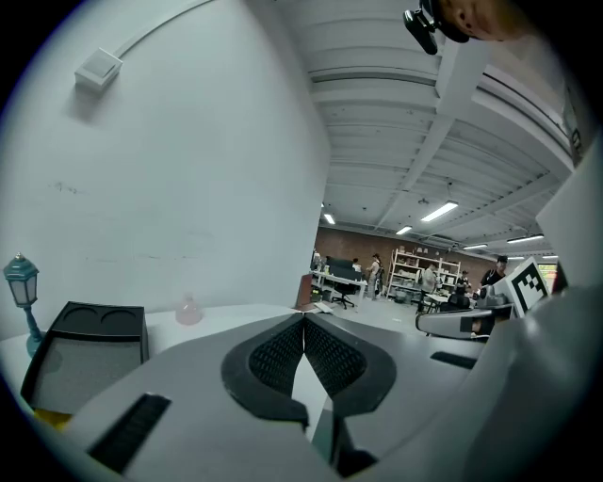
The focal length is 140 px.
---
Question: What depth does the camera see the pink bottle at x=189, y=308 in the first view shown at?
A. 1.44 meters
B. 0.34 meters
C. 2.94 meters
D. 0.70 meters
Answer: B

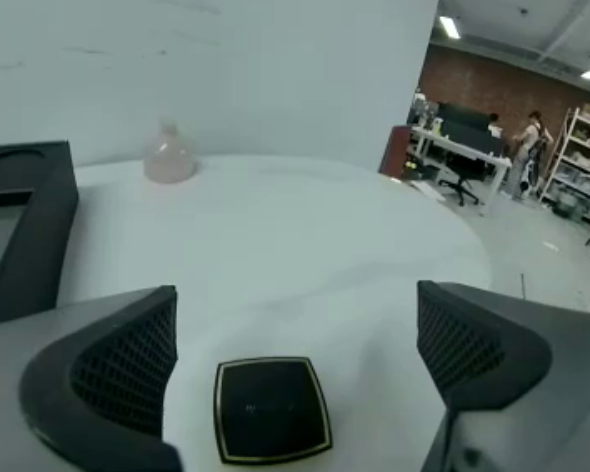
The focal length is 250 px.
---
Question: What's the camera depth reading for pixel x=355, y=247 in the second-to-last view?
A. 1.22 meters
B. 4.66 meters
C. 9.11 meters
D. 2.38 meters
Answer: B

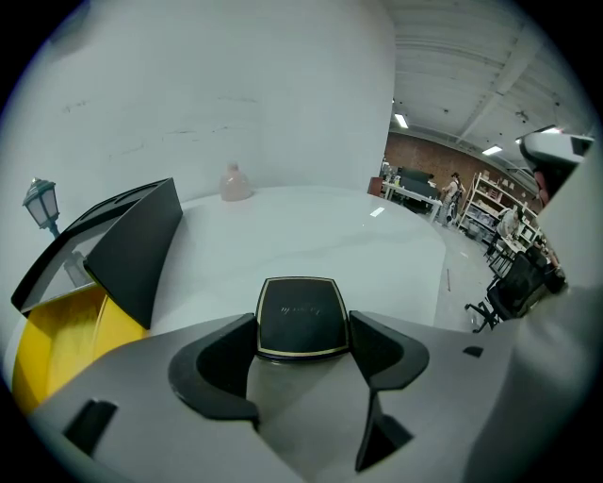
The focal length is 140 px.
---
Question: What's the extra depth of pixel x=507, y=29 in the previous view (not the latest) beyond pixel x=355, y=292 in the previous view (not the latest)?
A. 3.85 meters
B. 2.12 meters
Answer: B

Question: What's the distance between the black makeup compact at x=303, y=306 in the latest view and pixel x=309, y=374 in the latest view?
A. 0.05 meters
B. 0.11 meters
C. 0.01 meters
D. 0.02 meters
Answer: A

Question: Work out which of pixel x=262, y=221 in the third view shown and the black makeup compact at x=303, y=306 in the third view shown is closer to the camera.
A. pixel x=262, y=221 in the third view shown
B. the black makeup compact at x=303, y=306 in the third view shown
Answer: B

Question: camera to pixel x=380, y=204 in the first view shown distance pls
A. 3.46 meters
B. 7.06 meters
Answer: A

